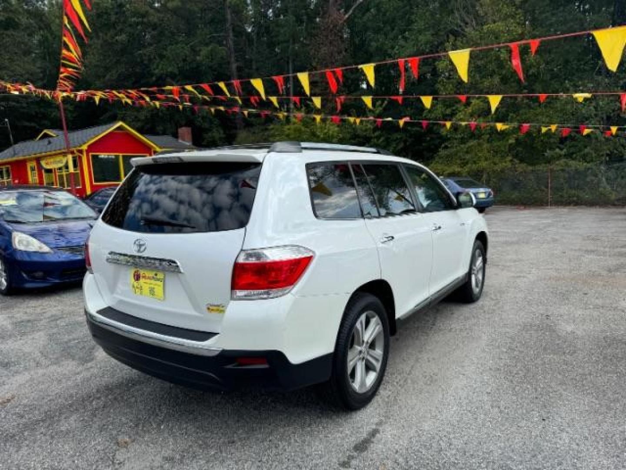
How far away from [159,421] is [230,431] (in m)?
0.51

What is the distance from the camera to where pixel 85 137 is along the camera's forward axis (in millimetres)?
24688

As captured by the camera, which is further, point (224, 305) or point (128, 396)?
point (128, 396)

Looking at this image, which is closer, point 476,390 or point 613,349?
point 476,390

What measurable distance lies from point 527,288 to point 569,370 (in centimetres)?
257

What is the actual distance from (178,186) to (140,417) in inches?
61.6

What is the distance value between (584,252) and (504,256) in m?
1.61

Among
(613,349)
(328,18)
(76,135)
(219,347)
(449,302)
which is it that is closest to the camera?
(219,347)

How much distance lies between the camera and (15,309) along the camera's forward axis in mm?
5543

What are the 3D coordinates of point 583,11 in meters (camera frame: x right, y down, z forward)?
(18.57, -15.34, 30.61)

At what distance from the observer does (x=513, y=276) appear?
6535 millimetres

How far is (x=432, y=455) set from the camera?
2.50m

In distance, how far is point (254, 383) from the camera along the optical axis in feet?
7.95

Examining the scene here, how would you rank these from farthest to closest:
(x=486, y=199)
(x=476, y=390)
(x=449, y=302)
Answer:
(x=486, y=199)
(x=449, y=302)
(x=476, y=390)

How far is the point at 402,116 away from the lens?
109ft

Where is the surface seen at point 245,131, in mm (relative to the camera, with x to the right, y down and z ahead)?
(-5736, -8854, 38031)

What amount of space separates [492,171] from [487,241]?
1661 cm

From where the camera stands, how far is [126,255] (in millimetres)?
2773

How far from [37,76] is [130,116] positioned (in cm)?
801

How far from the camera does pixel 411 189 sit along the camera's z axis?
13.1 ft

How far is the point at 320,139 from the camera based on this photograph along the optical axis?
96.6 feet

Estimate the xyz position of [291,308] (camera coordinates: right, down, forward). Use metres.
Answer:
(-0.12, 0.40, 2.40)

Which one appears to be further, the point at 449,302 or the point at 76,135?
the point at 76,135
